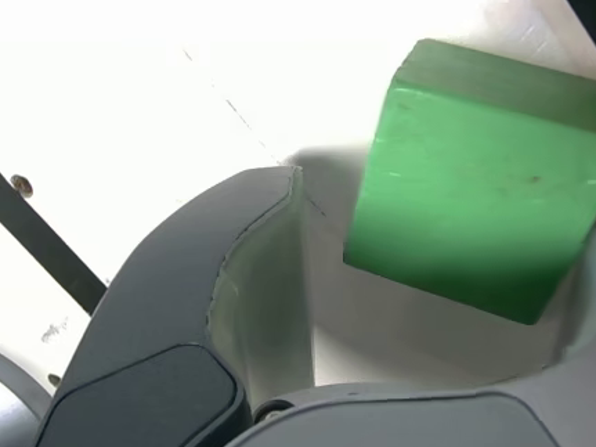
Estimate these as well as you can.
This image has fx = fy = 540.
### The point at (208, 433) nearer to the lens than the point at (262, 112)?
yes

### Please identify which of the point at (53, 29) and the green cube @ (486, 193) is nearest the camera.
green cube @ (486, 193)

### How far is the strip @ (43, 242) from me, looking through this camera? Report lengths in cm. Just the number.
20.2

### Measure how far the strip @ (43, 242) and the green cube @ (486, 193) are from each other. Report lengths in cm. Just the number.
16.7

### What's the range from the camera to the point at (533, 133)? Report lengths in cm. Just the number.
9.0

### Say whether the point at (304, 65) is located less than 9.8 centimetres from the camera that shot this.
no

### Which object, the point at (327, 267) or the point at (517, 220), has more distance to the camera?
point at (327, 267)

